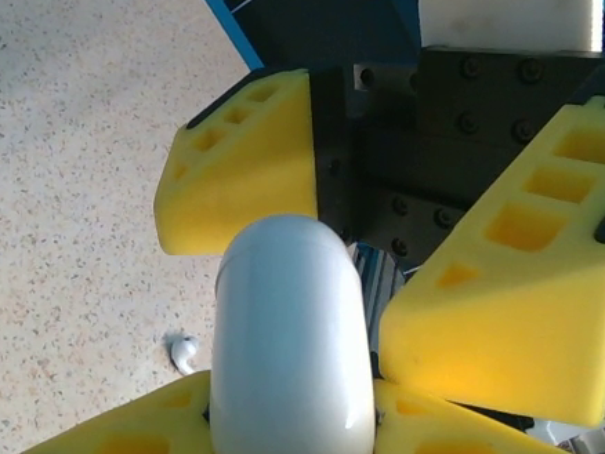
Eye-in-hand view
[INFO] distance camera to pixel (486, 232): 0.090 m
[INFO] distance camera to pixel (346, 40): 0.645 m
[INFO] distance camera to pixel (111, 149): 0.372 m
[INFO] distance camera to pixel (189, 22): 0.544 m
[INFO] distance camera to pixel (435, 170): 0.162 m
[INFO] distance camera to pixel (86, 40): 0.394 m
